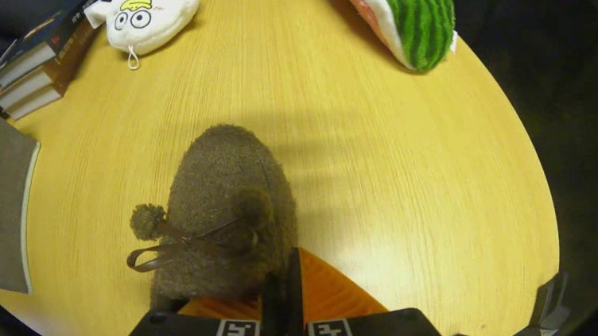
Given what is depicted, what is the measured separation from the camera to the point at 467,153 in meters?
0.240

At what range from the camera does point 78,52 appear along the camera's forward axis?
303 mm

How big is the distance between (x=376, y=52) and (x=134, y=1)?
35.4 cm

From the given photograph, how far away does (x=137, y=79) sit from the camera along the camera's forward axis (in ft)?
0.957

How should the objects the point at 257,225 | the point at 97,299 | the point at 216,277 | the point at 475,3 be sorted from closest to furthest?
1. the point at 216,277
2. the point at 257,225
3. the point at 97,299
4. the point at 475,3

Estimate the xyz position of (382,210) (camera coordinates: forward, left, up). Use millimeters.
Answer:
(218, -73, -43)

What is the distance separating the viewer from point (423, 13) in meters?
0.220

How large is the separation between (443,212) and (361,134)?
11.9 centimetres

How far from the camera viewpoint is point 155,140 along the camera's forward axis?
0.251 m

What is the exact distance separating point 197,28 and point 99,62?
0.190 m

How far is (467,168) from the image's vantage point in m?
0.233

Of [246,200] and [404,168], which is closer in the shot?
[246,200]

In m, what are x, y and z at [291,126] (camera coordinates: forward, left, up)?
(0.254, 0.007, 0.047)

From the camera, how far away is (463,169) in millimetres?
232

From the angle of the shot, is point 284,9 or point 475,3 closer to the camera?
point 284,9

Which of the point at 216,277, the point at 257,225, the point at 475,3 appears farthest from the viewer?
the point at 475,3

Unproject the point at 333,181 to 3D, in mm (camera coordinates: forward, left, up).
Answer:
(230, -31, -14)

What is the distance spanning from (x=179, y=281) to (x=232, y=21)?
40.7 cm

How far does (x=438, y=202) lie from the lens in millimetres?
219

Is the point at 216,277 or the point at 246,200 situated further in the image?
the point at 246,200

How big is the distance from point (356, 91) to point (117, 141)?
0.937 feet

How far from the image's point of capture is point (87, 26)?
0.305 meters

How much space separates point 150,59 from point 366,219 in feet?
1.233
